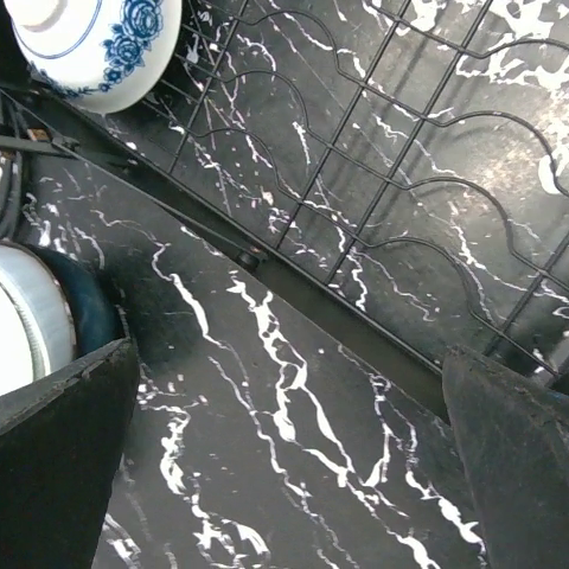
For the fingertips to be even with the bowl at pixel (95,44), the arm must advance 20.8 cm.
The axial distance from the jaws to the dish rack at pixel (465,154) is 14.7 cm.
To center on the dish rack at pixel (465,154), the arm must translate right.
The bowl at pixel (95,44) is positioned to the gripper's left.
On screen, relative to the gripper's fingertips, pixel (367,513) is lower.
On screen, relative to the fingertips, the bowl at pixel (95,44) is higher.
